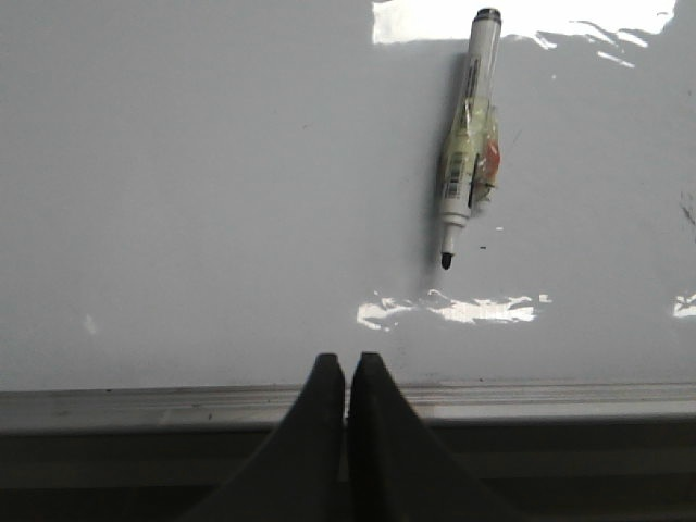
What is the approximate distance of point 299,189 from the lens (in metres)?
0.276

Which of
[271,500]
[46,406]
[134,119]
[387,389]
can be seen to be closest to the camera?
[271,500]

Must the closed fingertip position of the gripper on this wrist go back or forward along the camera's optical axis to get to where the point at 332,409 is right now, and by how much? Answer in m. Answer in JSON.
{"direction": "back", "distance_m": 0.027}

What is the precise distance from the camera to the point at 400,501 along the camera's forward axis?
0.065 meters

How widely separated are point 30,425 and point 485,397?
21.0 cm

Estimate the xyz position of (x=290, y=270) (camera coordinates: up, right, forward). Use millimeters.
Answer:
(-16, -29, 268)

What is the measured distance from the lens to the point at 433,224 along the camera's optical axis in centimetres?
27.6

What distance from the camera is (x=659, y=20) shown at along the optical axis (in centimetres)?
30.8

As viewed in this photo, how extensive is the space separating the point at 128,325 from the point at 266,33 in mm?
169

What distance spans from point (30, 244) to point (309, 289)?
0.135 metres

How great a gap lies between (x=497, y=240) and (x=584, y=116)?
8.6 cm

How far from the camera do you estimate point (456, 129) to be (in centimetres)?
26.4

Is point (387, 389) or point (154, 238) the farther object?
point (154, 238)

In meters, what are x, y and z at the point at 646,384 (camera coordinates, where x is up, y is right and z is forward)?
(-0.072, 0.148, 0.270)

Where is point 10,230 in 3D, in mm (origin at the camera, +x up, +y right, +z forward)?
(4, -163, 261)

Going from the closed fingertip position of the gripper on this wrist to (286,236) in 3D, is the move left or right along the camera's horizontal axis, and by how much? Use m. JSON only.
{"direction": "left", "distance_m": 0.031}

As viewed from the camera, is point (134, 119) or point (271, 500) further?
point (134, 119)

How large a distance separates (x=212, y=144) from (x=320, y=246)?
77 mm

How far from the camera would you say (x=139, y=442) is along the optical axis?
0.242 meters

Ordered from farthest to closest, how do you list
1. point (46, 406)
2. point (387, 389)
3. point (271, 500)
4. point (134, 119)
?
1. point (134, 119)
2. point (46, 406)
3. point (387, 389)
4. point (271, 500)

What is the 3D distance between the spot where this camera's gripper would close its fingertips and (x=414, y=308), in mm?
156

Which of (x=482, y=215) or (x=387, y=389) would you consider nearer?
(x=387, y=389)

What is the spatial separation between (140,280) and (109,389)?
52mm

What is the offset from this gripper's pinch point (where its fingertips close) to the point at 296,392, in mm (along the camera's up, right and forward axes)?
(-40, -25, 142)

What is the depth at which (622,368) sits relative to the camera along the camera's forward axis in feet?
0.889

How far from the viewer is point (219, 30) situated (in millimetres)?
292

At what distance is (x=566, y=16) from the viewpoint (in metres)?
0.305
